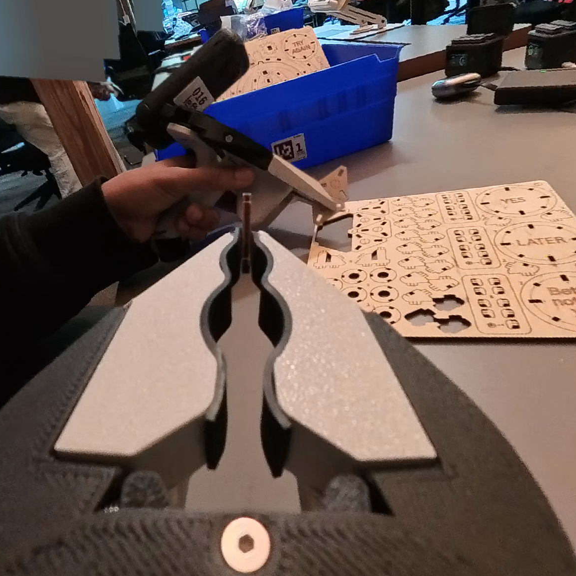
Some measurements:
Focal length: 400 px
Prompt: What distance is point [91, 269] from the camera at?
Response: 0.321 meters

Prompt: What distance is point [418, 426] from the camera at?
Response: 0.073 meters

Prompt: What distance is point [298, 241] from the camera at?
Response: 0.350 meters

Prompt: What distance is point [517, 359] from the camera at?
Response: 0.220 meters

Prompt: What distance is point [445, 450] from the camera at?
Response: 0.070 meters

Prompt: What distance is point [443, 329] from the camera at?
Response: 0.243 meters

